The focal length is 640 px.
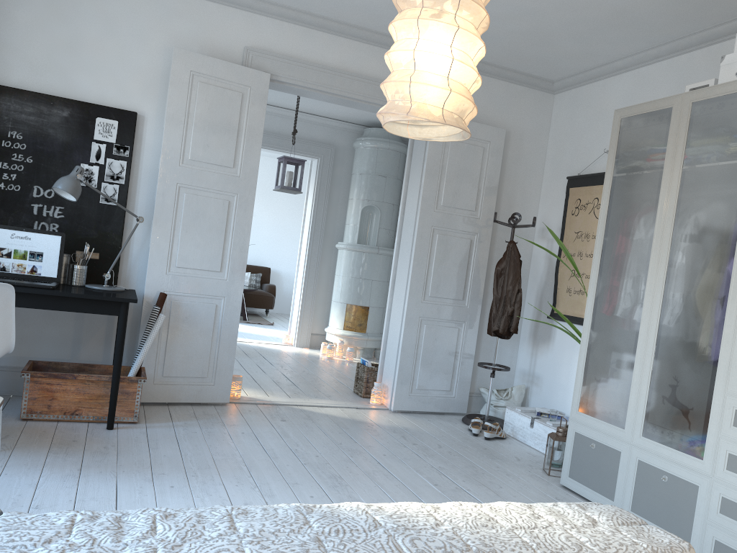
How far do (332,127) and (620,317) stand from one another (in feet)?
13.3

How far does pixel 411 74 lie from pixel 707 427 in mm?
4123

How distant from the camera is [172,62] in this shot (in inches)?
162

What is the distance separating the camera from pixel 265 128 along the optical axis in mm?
7540

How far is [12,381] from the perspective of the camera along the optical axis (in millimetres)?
4067

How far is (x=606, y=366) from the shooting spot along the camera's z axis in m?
5.86

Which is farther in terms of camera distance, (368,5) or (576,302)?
(576,302)

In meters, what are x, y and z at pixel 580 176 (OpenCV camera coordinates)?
(1.63, -0.86, 4.90)

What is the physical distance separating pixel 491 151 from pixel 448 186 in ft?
1.55

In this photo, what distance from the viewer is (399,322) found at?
506 cm

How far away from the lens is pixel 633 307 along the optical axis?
18.6 feet

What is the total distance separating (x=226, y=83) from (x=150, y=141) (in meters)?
0.64

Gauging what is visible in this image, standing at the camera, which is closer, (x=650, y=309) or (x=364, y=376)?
(x=650, y=309)

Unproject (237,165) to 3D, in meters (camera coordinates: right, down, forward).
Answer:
(-0.90, -0.85, 4.39)

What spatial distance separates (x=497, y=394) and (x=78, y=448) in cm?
319

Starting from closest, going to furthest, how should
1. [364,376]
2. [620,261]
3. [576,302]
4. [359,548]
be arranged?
[359,548]
[576,302]
[364,376]
[620,261]

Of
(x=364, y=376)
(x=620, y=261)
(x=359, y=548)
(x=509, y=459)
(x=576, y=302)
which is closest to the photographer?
(x=359, y=548)

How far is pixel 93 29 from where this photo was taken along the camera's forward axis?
13.4ft

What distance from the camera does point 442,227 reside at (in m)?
5.01

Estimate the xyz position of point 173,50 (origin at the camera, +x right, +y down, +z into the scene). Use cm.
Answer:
(-126, -153, 411)

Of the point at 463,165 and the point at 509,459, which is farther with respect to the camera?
the point at 463,165

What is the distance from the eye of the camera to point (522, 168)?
533 cm

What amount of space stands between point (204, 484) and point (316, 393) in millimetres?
2353
